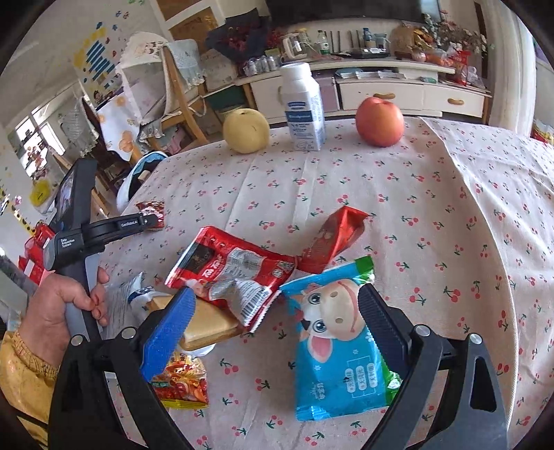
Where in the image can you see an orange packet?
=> column 180, row 381
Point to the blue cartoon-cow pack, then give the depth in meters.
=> column 339, row 346, 0.120 metres
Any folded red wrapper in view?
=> yes
